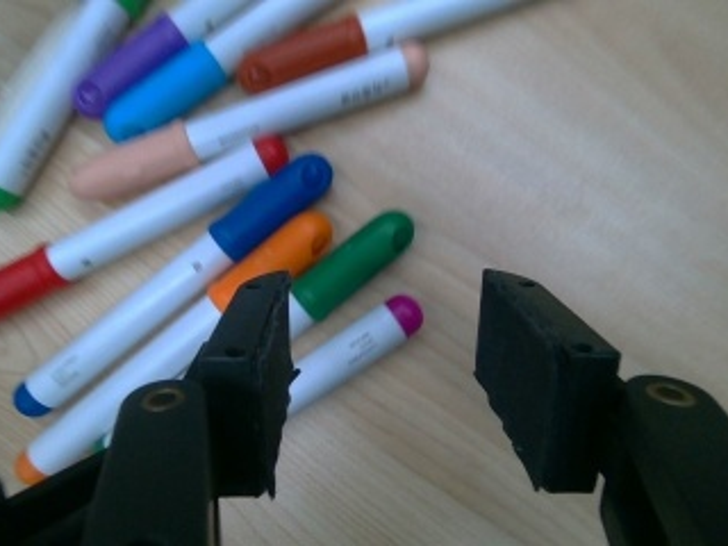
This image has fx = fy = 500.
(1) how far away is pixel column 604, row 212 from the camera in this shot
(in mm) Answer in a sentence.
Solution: The camera is separated from pixel column 604, row 212 by 180 millimeters.
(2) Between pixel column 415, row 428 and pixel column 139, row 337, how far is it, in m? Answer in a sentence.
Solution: Pixel column 139, row 337 and pixel column 415, row 428 are 0.101 meters apart.
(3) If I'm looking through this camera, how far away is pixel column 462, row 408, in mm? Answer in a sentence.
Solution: From where the picture was taken, pixel column 462, row 408 is about 174 millimeters away.
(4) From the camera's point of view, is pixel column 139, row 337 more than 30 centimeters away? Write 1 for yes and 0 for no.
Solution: 0
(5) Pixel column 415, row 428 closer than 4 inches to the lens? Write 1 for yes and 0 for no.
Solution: 0
